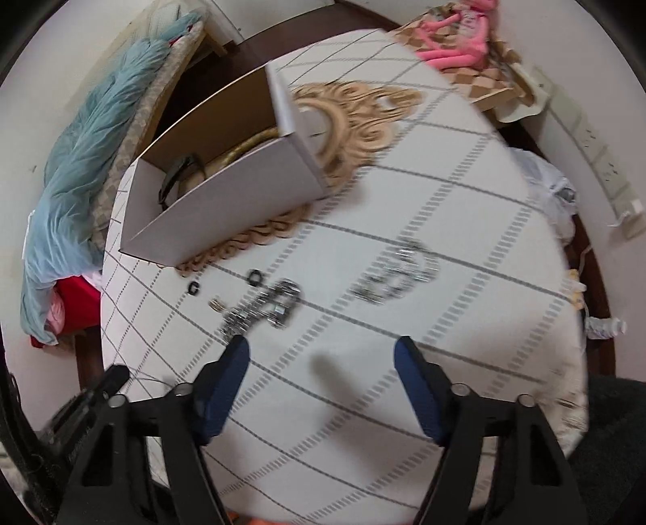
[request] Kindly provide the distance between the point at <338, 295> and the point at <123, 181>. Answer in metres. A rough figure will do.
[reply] Around 0.52 metres, point to point.
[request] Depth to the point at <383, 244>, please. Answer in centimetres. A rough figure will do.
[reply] Approximately 16 centimetres.
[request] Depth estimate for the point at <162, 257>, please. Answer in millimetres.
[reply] Roughly 205 millimetres from the viewpoint.
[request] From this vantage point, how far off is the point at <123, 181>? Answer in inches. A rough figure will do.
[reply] Around 15 inches.
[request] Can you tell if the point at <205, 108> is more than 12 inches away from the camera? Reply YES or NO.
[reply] NO
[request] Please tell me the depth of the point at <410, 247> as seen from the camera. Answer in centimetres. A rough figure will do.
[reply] The point at <410, 247> sits about 16 centimetres away.
